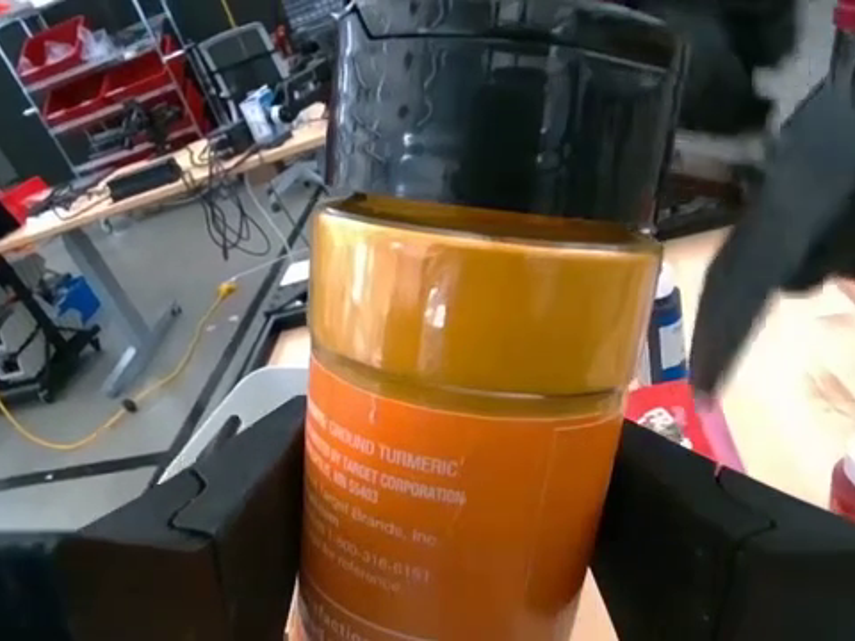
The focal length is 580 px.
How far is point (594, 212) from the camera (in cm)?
6.5
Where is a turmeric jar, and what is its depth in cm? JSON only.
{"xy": [481, 303], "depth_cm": 6.2}
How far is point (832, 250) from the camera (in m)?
0.143
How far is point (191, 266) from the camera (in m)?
3.637
